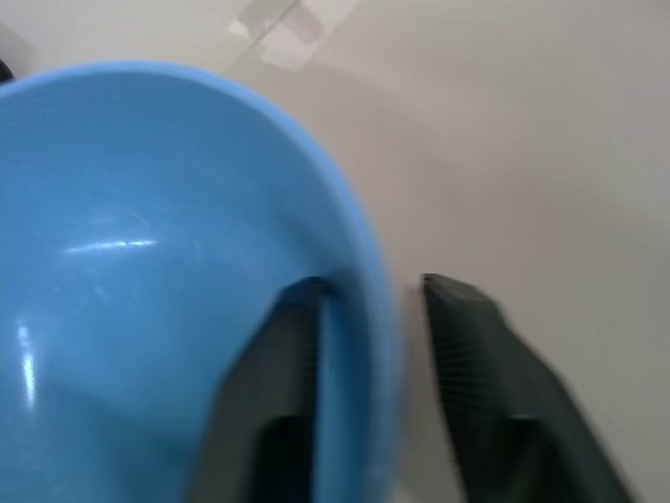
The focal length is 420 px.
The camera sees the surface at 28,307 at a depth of 12.2 centimetres.
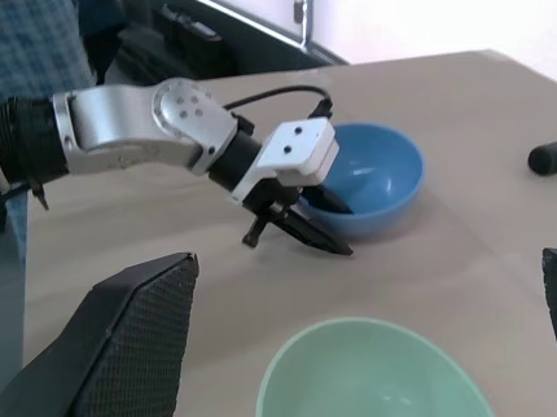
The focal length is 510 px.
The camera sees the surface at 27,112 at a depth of 35.2 centimetres.
